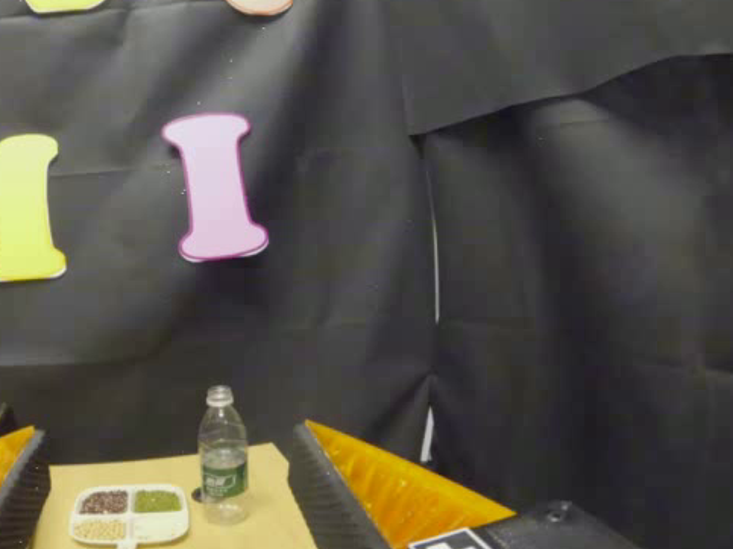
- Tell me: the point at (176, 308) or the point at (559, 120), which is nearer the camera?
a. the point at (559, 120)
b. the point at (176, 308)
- a
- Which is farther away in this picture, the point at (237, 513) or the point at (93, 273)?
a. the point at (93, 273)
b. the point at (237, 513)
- a
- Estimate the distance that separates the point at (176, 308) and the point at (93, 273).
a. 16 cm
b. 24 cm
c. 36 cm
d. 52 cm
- a
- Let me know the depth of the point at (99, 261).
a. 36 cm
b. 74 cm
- b
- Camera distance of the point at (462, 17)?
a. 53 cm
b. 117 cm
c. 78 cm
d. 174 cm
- c
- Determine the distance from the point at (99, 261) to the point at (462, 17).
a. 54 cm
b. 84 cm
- b
